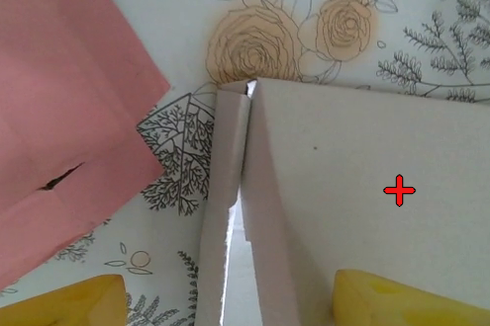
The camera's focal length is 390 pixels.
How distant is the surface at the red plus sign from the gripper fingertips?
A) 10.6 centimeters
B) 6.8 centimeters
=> B
